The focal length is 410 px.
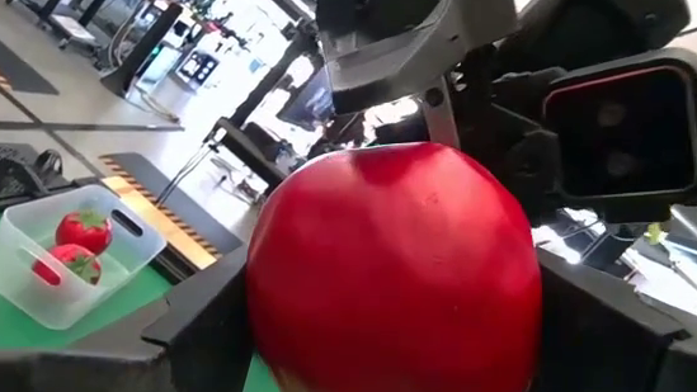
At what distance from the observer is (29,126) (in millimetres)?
2364

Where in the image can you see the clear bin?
(66, 259)

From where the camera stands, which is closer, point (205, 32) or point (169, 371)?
point (169, 371)

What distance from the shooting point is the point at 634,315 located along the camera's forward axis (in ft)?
0.21

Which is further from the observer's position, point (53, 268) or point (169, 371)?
point (53, 268)

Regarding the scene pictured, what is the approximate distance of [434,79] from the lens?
103mm

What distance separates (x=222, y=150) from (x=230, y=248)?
5.530ft

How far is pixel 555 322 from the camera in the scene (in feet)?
0.26

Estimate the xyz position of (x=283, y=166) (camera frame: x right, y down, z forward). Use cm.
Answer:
(-21.8, -9.8, 137.9)

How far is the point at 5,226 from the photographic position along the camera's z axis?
16.88 inches

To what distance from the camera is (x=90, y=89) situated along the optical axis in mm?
3377

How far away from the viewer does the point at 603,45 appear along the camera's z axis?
0.18m

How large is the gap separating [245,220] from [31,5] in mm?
2711

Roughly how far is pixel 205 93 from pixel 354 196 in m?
4.68

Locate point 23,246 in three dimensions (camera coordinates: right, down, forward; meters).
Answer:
(-0.350, 0.055, 0.434)

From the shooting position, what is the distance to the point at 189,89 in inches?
171.26

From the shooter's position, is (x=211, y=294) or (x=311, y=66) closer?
(x=211, y=294)

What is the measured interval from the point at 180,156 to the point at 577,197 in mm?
3863
